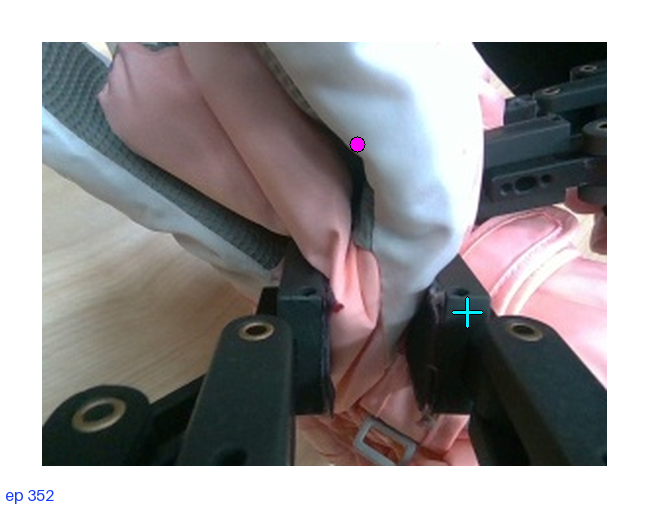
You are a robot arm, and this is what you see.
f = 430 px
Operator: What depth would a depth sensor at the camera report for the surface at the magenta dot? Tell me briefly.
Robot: 7.0 cm from the camera.
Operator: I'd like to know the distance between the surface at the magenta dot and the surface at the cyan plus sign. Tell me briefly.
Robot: It's about 3.7 cm.
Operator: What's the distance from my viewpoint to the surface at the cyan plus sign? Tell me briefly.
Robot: Estimated at 7.9 cm.
